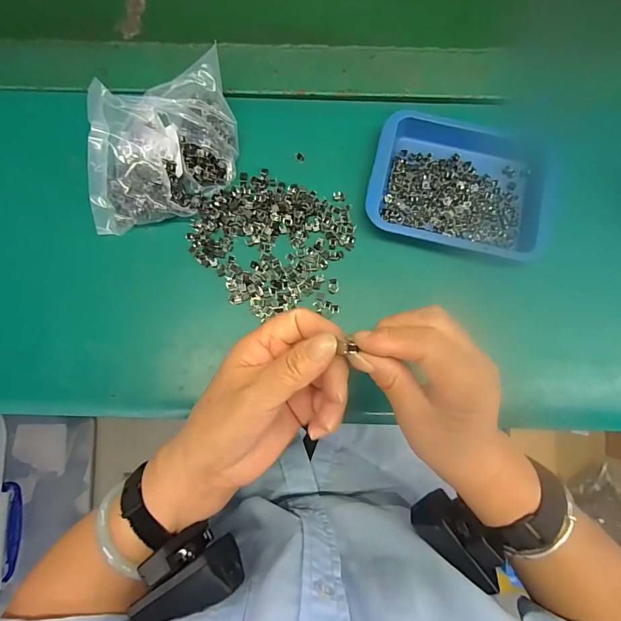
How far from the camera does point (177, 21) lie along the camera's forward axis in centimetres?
39.6

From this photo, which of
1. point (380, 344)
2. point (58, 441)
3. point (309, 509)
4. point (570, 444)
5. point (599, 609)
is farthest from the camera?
point (570, 444)

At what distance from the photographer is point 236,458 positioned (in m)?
0.218

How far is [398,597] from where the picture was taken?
0.230 metres

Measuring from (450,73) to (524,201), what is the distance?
144 mm

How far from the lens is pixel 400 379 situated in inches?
8.33

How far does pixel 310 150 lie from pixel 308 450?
0.311 metres

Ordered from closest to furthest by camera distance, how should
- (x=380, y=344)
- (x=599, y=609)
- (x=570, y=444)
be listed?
(x=380, y=344), (x=599, y=609), (x=570, y=444)

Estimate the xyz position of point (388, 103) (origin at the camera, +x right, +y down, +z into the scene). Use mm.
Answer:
(75, -199, 360)

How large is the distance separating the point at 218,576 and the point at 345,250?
253 mm

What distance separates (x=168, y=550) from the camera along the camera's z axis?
22.0 centimetres

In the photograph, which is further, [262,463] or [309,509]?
[309,509]

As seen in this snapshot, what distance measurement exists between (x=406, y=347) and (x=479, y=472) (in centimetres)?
9.4

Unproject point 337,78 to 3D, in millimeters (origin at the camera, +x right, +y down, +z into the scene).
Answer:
(26, -225, 364)

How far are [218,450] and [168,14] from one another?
0.439 m

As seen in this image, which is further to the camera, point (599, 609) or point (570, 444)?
point (570, 444)

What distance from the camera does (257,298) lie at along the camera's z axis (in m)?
0.324

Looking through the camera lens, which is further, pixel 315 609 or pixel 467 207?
pixel 467 207

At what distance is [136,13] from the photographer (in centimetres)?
39.1

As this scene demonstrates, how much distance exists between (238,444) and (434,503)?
16.1cm

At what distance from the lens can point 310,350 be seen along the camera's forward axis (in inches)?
8.53

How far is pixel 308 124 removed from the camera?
357 mm

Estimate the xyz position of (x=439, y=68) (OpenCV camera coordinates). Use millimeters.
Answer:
(126, -235, 363)
